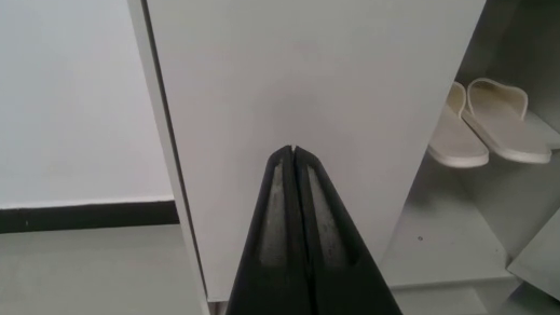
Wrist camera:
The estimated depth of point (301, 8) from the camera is 238 mm.
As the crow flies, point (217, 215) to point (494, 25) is 515 mm.
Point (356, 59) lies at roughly 270 mm from the camera.
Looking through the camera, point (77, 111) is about 560 mm away.
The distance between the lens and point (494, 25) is 564 mm.
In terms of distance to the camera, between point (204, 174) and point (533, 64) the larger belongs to point (533, 64).
